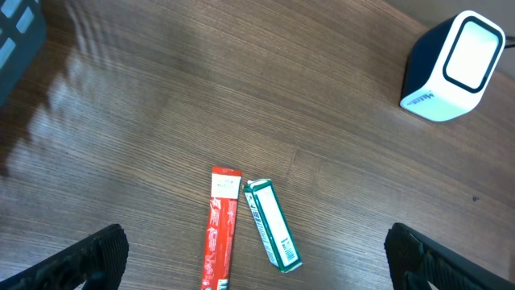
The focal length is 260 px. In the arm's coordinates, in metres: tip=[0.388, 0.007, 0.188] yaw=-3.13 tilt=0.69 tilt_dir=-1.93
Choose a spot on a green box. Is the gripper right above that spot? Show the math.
Green box: at (282, 249)
Spot straight below the gripper: (204, 207)
Offset right in the picture ≈ 0.078 m
Offset up in the picture ≈ -0.041 m
Picture right, in the arm's axes = (cos(yaw), sin(yaw)) = (cos(-3.13), sin(-3.13)) = (-1.000, -0.012)
Picture up, in the arm's axes = (-sin(yaw), cos(yaw)) = (0.012, -1.000)
Move = offset right × picture right + offset up × picture up = 0.078 × (-1.000, -0.012) + (-0.041) × (0.012, -1.000) = (-0.078, 0.040) m
New position = tip + move = (0.388, 0.007) + (-0.078, 0.040) = (0.310, 0.047) m
Length of the move = √((-0.078)² + 0.040²) = 0.088 m
Lined up (within 0.02 m)? 0.088 ≥ 0.02, so no
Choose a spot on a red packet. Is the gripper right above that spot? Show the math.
Red packet: at (226, 177)
Spot straight below the gripper: (204, 207)
Offset right in the picture ≈ 0.022 m
Offset up in the picture ≈ 0.033 m
Picture right, in the arm's axes = (cos(yaw), sin(yaw)) = (cos(-3.13), sin(-3.13)) = (-1.000, -0.012)
Picture up, in the arm's axes = (-sin(yaw), cos(yaw)) = (0.012, -1.000)
Move = offset right × picture right + offset up × picture up = 0.022 × (-1.000, -0.012) + 0.033 × (0.012, -1.000) = (-0.022, -0.033) m
New position = tip + move = (0.388, 0.007) + (-0.022, -0.033) = (0.366, -0.026) m
Length of the move = √((-0.022)² + (-0.033)²) = 0.040 m
Lined up (within 0.02 m)? 0.040 ≥ 0.02, so no
